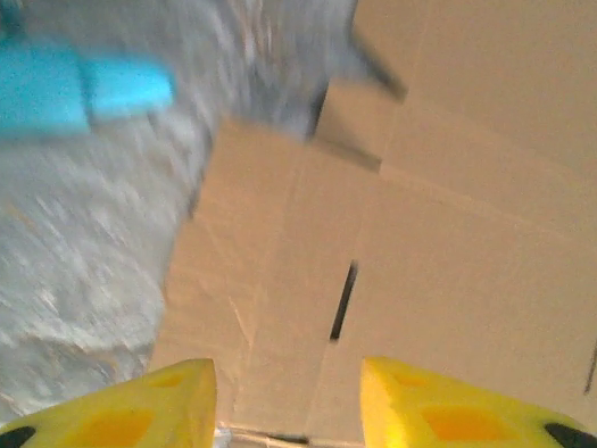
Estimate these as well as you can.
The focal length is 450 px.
Estimate the distance from the camera to point 224,250. 21.1 centimetres
Are the camera and the cardboard seen at 445,237 separated by more than 60 centimetres? Yes or no? no
i need the depth for point 483,215 27.5 centimetres
Could you estimate how far point 33,241 is from the camera? 17.8 centimetres
What is the depth value of point 550,84? 29.6 centimetres
what is distance of point 326,268 to the camera 23.3 centimetres
